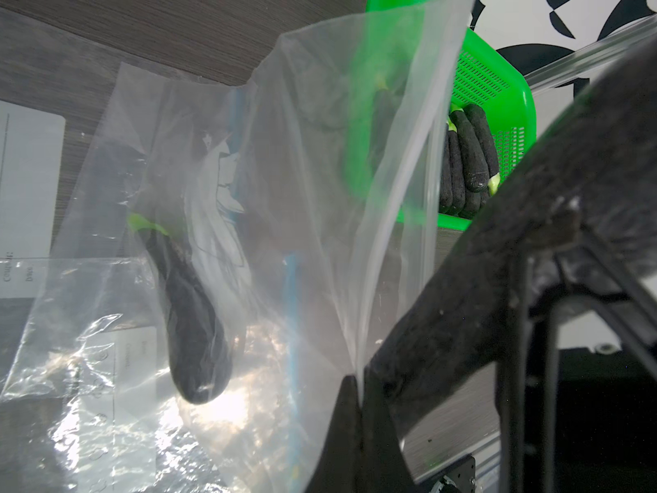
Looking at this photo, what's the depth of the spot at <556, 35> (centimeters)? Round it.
Its depth is about 48 cm.
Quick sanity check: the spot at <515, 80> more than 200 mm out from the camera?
yes
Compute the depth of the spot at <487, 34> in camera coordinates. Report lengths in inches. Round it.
I'd estimate 20 in.
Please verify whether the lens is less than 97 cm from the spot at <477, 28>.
yes
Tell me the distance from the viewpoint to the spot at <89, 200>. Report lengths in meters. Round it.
It's about 0.26 m away.
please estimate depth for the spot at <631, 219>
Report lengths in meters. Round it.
About 0.05 m from the camera.
